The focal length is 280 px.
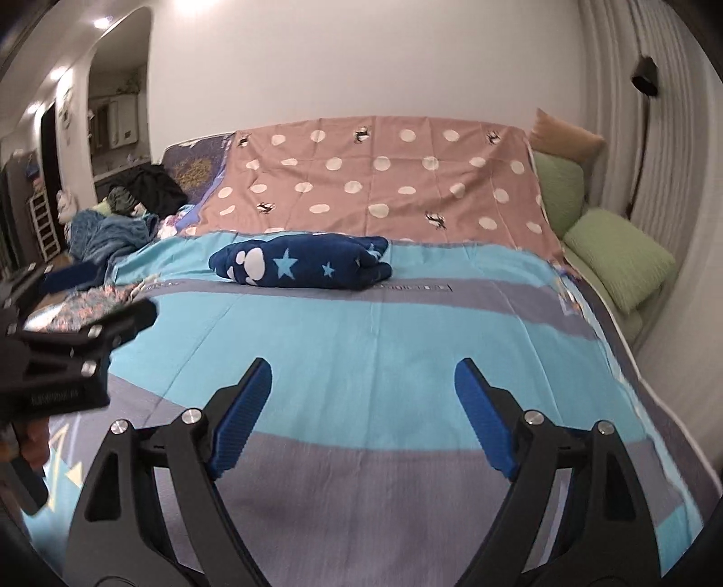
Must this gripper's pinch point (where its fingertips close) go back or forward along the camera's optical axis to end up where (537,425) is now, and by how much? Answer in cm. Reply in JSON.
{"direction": "back", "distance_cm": 6.0}

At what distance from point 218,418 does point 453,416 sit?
255 millimetres

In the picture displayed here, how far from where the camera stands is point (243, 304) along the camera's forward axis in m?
0.441

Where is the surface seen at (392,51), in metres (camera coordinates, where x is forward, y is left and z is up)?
(0.932, -0.140, 1.096)

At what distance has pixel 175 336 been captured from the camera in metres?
0.366

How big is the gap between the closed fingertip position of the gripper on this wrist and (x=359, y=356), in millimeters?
220

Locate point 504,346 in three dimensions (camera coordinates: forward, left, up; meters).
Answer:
(0.354, -0.202, -0.080)

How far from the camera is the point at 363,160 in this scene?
1052mm

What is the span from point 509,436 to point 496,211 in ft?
3.342

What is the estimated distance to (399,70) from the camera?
977 millimetres

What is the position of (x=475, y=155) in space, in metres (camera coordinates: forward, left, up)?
(0.993, -0.466, 0.554)

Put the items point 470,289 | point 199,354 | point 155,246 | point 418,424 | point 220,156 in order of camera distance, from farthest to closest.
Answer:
point 220,156, point 155,246, point 470,289, point 199,354, point 418,424

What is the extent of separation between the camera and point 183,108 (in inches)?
45.05

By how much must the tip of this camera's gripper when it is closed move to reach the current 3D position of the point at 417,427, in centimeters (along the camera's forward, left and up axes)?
(12.7, -5.5, -10.4)

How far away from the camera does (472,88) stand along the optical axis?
962 mm

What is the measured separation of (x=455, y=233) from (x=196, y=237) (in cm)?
85.1

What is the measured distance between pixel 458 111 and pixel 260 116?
954mm

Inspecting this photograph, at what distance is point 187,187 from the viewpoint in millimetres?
1122

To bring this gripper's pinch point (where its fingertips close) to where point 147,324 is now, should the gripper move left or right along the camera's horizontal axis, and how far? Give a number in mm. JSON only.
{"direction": "left", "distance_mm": 124}

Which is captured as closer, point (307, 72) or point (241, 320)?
point (241, 320)

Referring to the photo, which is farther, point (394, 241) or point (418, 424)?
point (394, 241)

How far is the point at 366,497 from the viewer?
7.69 inches

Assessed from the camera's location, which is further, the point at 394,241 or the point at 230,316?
the point at 394,241

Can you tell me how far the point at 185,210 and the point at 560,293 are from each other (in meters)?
1.359

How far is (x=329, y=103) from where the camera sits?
3.557 ft

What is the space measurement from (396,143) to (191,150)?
1.066m

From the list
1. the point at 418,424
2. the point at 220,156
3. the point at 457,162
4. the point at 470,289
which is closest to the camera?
the point at 418,424
